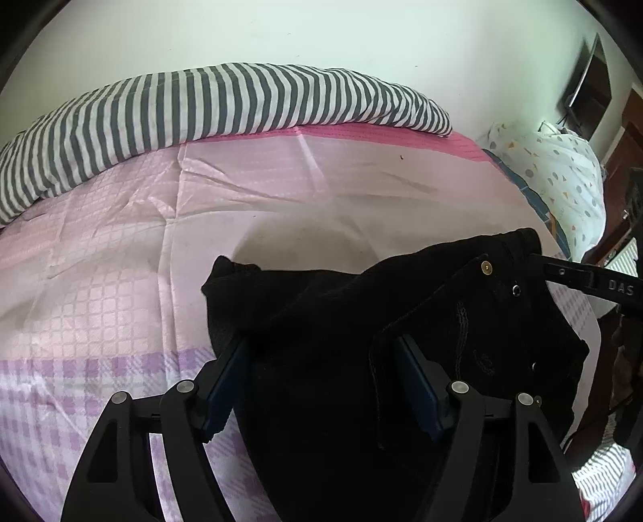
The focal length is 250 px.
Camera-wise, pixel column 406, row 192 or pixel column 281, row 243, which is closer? Pixel column 281, row 243.
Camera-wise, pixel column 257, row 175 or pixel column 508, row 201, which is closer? Pixel column 257, row 175.
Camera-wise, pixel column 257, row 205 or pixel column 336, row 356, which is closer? Pixel column 336, row 356.
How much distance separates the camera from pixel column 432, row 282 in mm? Roughly 127 mm.
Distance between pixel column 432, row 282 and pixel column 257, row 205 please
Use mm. Roughly 148 mm.
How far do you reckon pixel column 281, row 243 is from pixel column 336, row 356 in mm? Roughly 100 mm.
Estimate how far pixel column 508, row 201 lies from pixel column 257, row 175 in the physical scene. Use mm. Roughly 411 mm.
